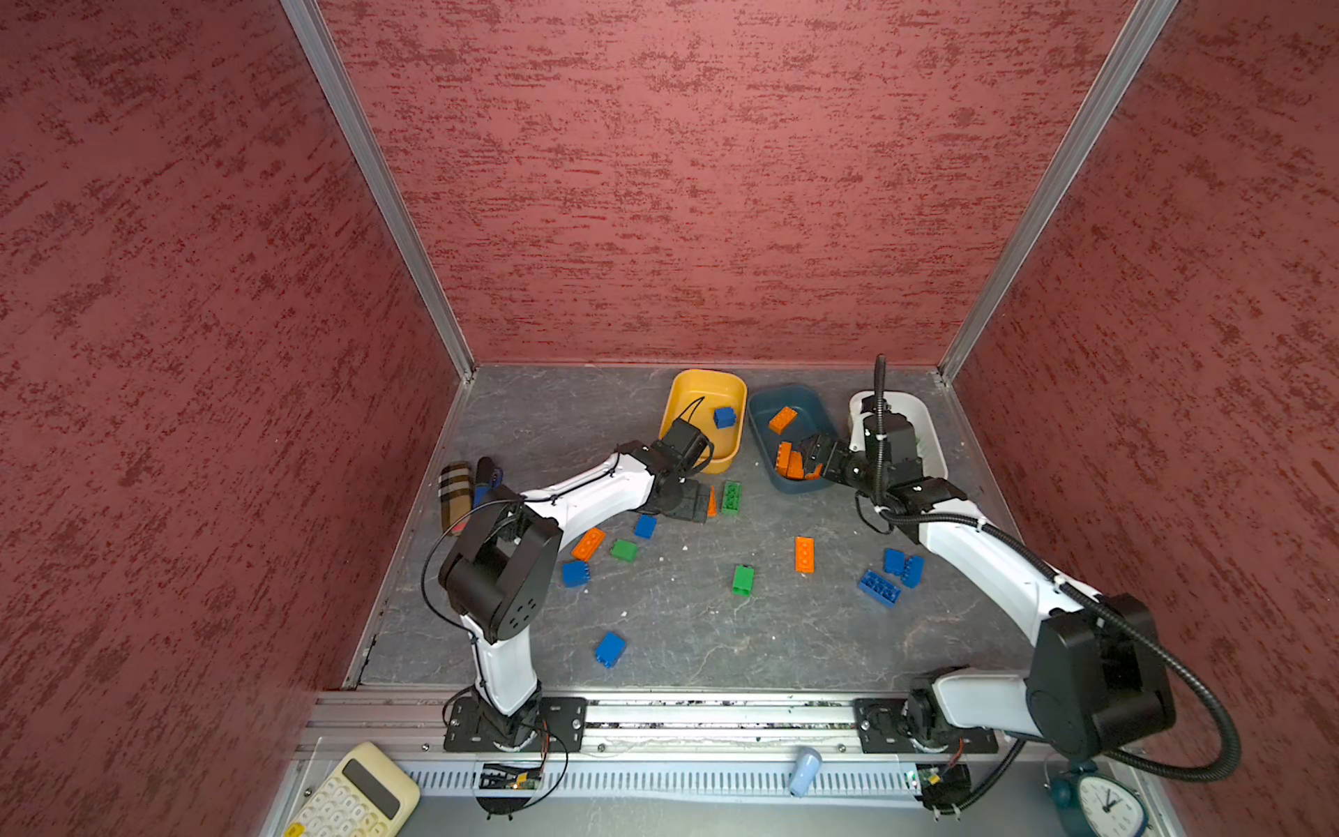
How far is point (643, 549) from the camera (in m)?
0.939
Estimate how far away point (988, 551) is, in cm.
52.4
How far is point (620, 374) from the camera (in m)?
1.231
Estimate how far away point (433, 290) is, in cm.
107.6
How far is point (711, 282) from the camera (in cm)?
107.7
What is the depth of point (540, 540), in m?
0.478
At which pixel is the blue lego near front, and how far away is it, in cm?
(610, 646), 83.3 cm
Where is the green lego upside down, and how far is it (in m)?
(733, 490), 1.003 m
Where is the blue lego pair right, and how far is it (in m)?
(910, 569), 0.897 m
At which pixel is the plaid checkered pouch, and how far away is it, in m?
(455, 483), 0.991 m
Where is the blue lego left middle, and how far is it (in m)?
(575, 573), 0.889 m
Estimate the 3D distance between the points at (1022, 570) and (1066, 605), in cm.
4.6
